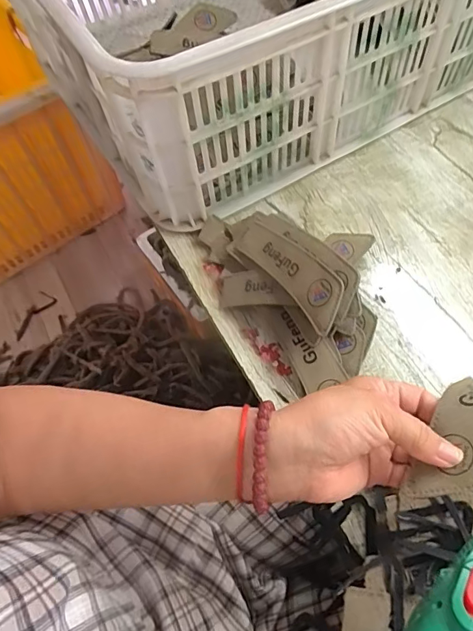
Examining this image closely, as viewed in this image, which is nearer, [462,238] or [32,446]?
[32,446]

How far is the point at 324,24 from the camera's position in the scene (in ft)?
1.33

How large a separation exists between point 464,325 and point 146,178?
0.36 metres

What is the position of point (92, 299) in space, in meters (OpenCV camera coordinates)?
(-0.348, -0.037, 1.198)

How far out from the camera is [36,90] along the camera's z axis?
3.093 feet

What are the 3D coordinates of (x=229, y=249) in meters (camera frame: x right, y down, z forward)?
(-0.003, -0.070, 0.492)

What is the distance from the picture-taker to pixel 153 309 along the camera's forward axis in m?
1.12

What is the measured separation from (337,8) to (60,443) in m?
0.41

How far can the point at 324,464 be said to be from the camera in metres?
0.25

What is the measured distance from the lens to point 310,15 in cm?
38.3

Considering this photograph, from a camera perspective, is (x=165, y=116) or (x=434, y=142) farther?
(x=434, y=142)

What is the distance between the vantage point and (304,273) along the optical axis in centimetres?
41.1

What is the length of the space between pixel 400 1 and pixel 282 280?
30.4 cm

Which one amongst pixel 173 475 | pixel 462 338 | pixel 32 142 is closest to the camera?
pixel 173 475

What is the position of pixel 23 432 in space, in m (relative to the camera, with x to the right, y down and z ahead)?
(-0.123, 0.070, 0.287)

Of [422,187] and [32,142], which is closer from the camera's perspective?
[422,187]

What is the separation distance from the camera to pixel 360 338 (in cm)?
42.7

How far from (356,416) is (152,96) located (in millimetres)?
302

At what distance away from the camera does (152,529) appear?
1.264 ft

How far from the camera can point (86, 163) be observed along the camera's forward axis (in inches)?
46.52

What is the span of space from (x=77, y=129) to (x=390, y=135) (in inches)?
30.31

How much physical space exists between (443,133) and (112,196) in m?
0.95

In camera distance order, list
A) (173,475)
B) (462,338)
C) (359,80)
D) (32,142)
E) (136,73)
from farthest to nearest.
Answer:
(32,142), (359,80), (462,338), (136,73), (173,475)
